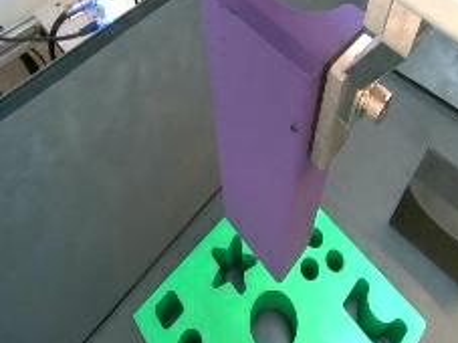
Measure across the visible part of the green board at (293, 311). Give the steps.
Actual size ≈ 30.9 cm
Edges: (138, 311), (416, 311)
Size in the image = 416 - 138 = 278 px
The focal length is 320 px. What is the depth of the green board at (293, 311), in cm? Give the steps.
Depth = focal length · actual size / size in the image = 320 · 30.9 / 278 = 35.6 cm
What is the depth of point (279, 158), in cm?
15.1
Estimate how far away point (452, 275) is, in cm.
40.9
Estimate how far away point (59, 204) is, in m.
0.36
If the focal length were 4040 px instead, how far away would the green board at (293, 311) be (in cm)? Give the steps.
Depth = focal length · actual size / size in the image = 4040 · 30.9 / 278 = 449.1 cm
